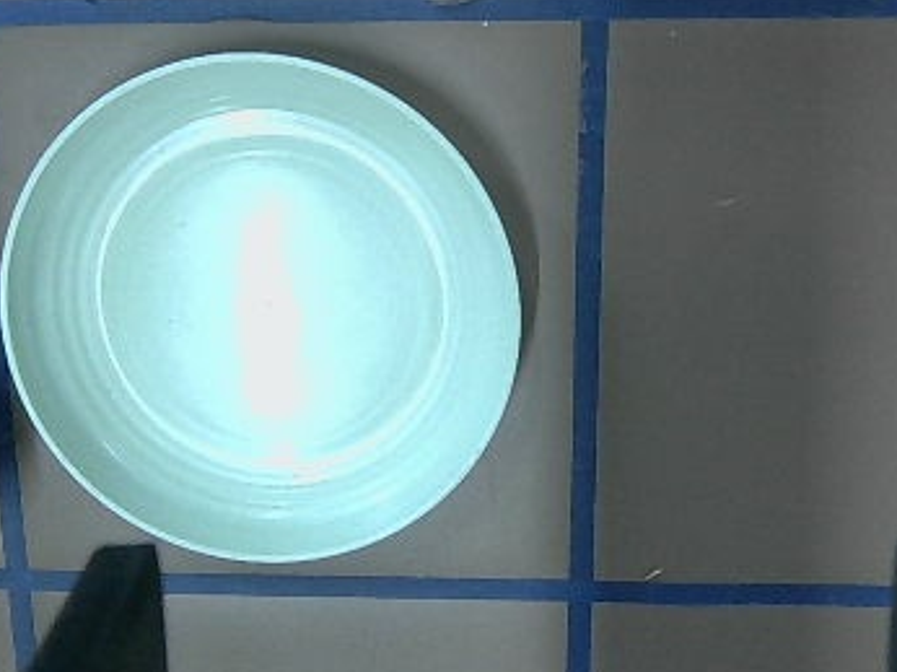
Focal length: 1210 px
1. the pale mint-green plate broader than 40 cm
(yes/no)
No.
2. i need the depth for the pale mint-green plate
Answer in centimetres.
47.1 cm.
